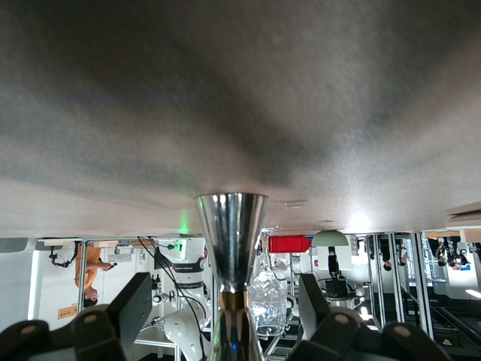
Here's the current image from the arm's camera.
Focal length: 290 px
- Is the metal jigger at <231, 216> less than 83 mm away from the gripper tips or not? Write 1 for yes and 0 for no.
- 1
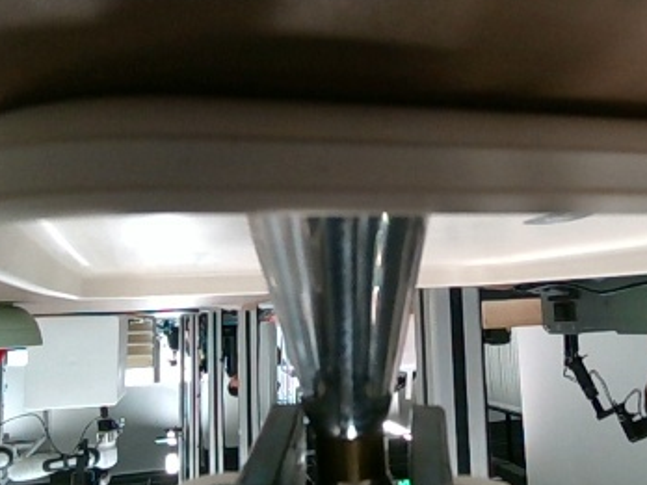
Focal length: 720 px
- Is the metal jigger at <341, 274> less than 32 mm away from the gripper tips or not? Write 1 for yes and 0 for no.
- 0
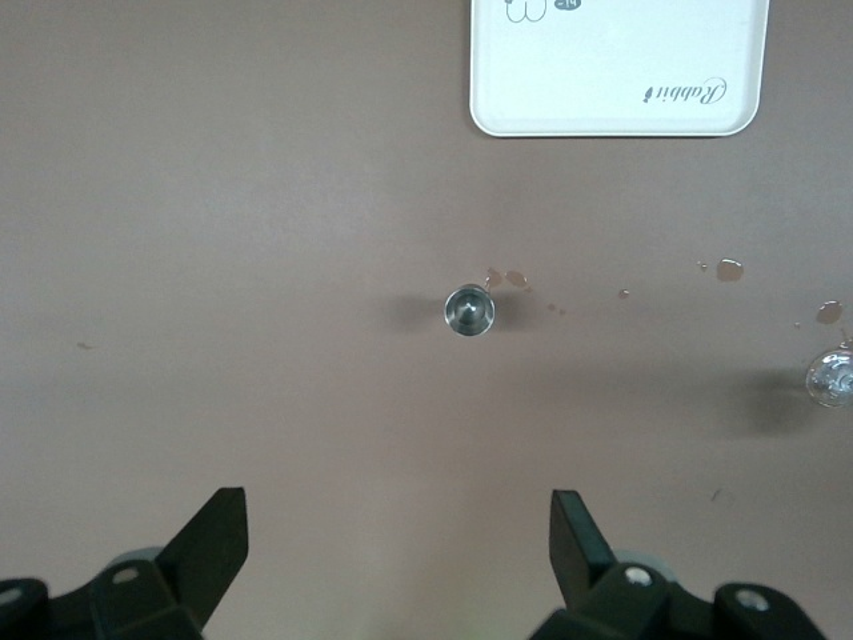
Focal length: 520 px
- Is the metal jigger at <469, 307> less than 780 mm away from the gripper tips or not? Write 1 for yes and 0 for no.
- 1
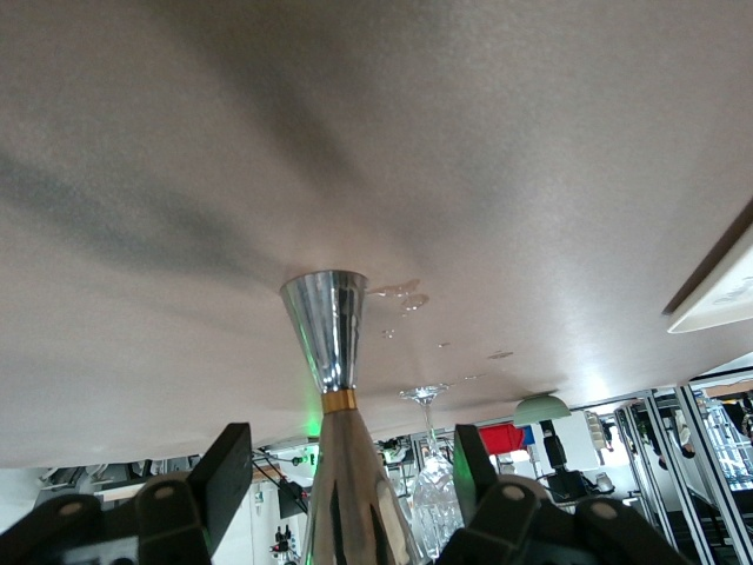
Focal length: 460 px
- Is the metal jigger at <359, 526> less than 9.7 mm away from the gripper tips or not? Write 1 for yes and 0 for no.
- 0
